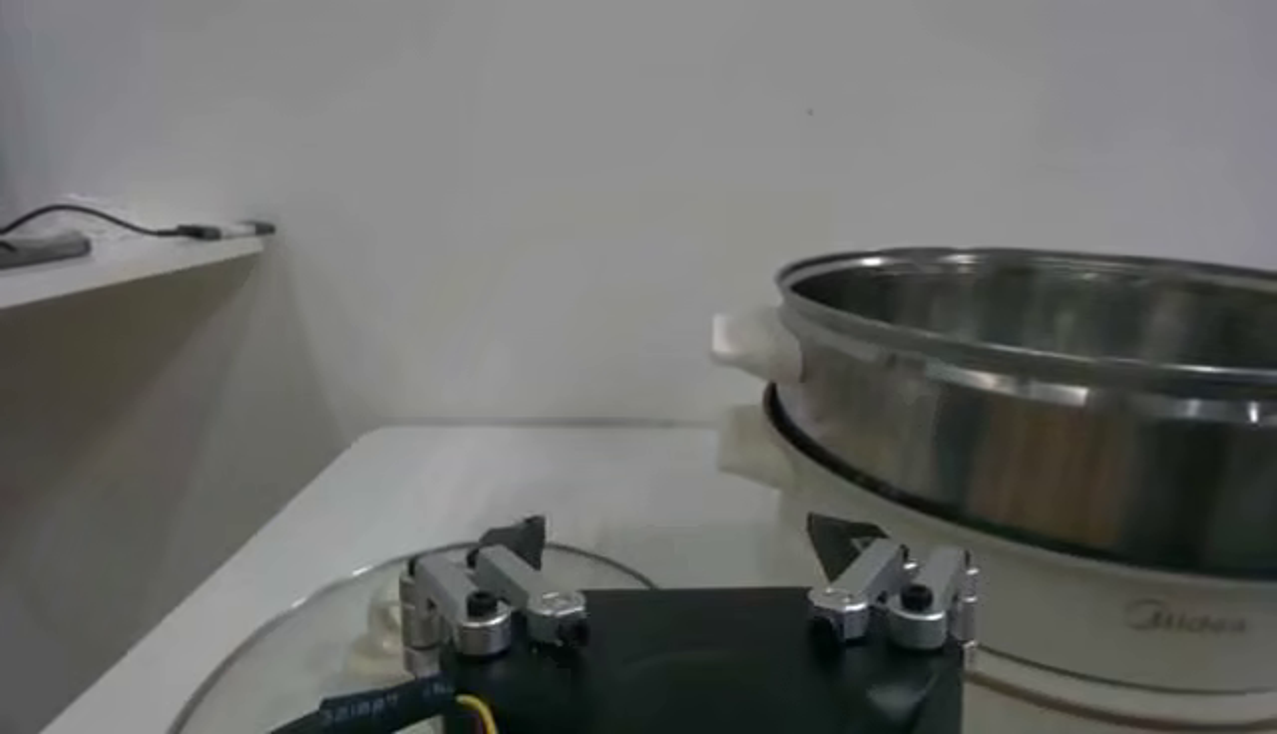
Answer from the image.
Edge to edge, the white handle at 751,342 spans 44 mm.
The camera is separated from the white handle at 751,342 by 332 mm.
